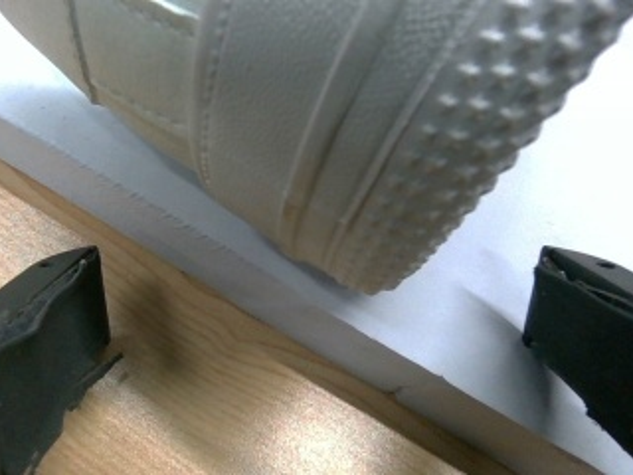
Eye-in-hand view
Not the pixel distance, the real one: how far is the spot at (179, 252) from the spot at (315, 430) in millimetres?

About 52 mm

depth of the spot at (179, 252)
(Unit: millimetres)

About 102 mm

How far back from the lens is the spot at (392, 410) in millimetres?

About 103 mm

Camera-to-spot at (115, 444) range in millimetres?

About 84 mm

What depth would a depth sensor at the camera report for the spot at (86, 159) in millimetres?

About 96 mm

What depth would a depth sensor at the camera report for the spot at (169, 222) in millimetres?

About 96 mm

